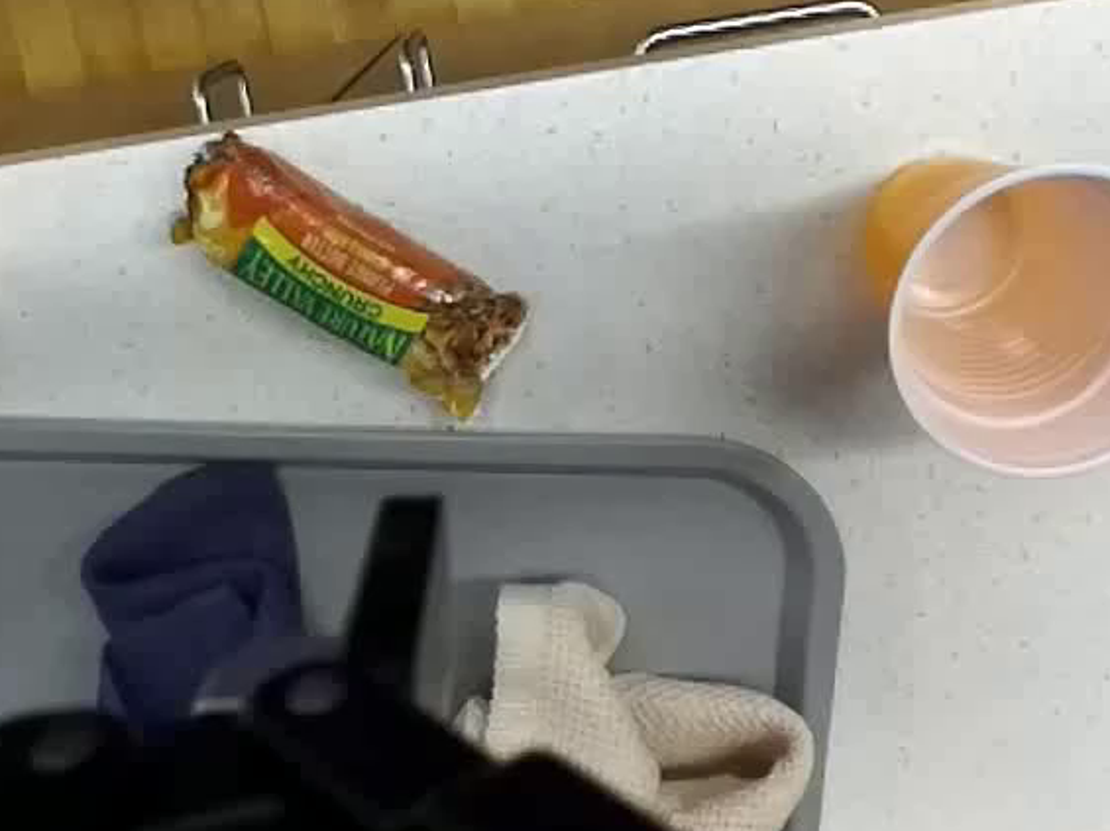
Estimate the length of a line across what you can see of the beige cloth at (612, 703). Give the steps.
Physical size: about 12.7 cm
Edge pixels: (496, 650), (801, 791)
Apparent size = sqrt((801 - 496)^2 + (791 - 650)^2) = 336 px
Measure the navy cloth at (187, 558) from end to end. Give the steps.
Physical size: about 7.6 cm
Edge pixels: (177, 475), (204, 684)
Apparent size = sqrt((204 - 177)^2 + (684 - 475)^2) = 211 px
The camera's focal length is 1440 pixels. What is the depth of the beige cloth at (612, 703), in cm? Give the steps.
Depth = focal length * physical size / apparent size = 1440 * 12.7 / 336 = 54.4 cm
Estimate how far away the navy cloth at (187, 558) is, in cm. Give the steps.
Depth = focal length * physical size / apparent size = 1440 * 7.6 / 211 = 51.9 cm
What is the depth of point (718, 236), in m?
0.513
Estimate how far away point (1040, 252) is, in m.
0.499
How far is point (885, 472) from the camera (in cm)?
54.1
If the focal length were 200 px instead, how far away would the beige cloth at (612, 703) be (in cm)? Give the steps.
Depth = focal length * physical size / apparent size = 200 * 12.7 / 336 = 7.6 cm
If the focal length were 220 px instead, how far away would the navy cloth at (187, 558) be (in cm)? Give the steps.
Depth = focal length * physical size / apparent size = 220 * 7.6 / 211 = 7.9 cm
